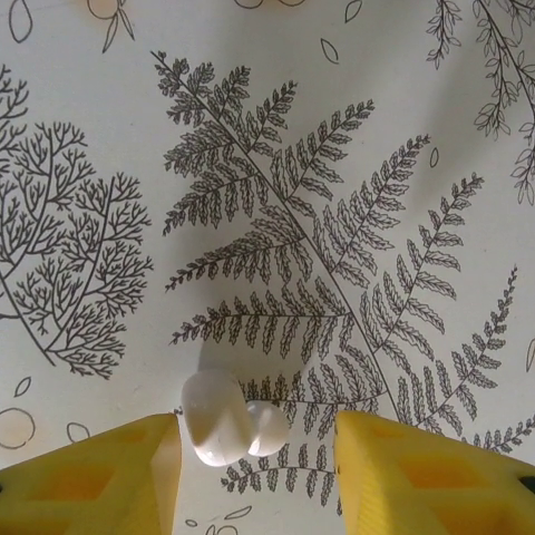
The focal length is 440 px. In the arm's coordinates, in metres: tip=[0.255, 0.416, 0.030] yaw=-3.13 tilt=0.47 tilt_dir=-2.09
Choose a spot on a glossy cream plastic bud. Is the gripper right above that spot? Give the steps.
Glossy cream plastic bud: at (229, 428)
Where the gripper would land: (251, 421)
Gap right in the picture: about -0.005 m
Gap up in the picture: about -0.001 m
Picture right, in the arm's axes = (cos(yaw), sin(yaw)) = (cos(-3.13), sin(-3.13)) = (-1.000, -0.012)
Picture up, in the arm's axes = (-sin(yaw), cos(yaw)) = (0.012, -1.000)
Move = gap right * picture right + gap up * picture up = -0.005 * (-1.000, -0.012) + (-0.001) * (0.012, -1.000) = (0.005, 0.001) m
Goal = tip + move = (0.255, 0.416) + (0.005, 0.001) = (0.260, 0.417) m
Distance to move = sqrt(0.005^2 + 0.001^2) = 0.005 m
Lined up (within 0.02 m)? 0.005 < 0.02, so yes
